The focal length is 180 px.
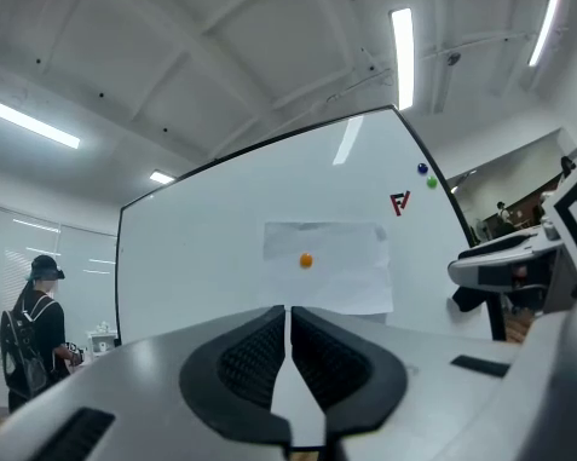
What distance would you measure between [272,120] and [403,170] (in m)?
2.96

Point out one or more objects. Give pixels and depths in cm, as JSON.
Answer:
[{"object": "sheet", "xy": [325, 266], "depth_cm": 42.0}]

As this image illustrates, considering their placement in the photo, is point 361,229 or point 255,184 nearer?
point 361,229

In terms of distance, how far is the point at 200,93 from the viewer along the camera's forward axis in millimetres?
2003

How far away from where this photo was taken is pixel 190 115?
2282 mm

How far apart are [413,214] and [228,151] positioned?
3549 mm

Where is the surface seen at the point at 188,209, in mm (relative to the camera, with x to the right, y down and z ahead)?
(-339, -66, 567)

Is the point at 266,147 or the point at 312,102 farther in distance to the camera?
the point at 312,102

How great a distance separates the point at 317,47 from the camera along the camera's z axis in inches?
66.00

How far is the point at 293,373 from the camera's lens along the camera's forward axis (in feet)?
1.21

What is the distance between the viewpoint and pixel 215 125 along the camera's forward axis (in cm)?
260.4

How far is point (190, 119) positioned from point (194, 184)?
8.685 ft

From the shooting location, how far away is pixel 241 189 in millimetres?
532

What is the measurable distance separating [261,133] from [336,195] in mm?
3126

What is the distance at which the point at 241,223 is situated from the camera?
502 mm

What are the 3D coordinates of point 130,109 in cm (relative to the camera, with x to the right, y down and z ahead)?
(-230.6, -170.6, 179.6)

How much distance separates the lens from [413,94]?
4.983ft

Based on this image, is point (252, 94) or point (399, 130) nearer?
point (399, 130)
